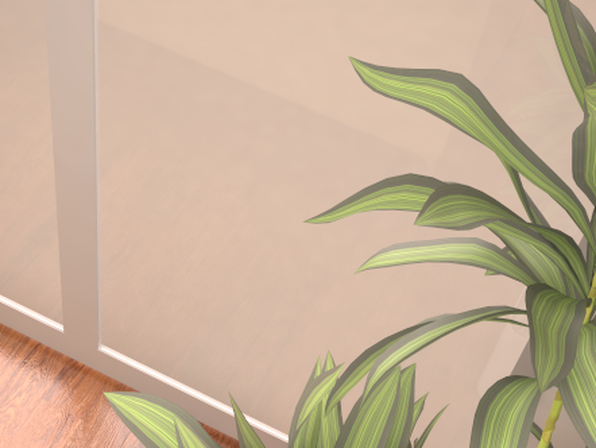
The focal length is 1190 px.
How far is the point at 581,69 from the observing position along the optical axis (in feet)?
4.01

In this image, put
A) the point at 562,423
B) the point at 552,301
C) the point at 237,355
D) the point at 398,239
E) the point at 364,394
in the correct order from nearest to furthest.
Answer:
the point at 552,301 < the point at 364,394 < the point at 398,239 < the point at 562,423 < the point at 237,355

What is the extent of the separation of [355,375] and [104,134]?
42.5 inches

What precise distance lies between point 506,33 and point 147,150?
808 mm

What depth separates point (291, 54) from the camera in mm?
2002

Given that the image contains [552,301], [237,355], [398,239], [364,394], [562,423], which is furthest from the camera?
[237,355]

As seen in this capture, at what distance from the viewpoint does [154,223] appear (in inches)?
97.7

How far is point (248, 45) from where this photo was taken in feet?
6.66

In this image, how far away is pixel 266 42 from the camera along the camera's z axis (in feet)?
6.59

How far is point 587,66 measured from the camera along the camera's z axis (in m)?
1.21

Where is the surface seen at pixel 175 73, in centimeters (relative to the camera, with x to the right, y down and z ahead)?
(-22, -26, 215)

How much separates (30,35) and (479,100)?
1237 mm

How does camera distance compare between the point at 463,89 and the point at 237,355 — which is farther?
the point at 237,355

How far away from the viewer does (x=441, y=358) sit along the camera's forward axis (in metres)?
2.37

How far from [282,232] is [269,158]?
0.61 feet

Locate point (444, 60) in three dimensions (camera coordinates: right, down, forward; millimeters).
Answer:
(219, -244, 1875)

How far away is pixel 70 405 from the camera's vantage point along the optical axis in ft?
9.72

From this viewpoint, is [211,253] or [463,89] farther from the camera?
[211,253]

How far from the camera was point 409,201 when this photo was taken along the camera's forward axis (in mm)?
1313

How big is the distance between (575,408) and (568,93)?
2.43ft

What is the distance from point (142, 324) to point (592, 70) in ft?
5.39

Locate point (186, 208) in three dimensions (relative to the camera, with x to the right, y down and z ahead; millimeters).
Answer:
(-224, -31, 2401)
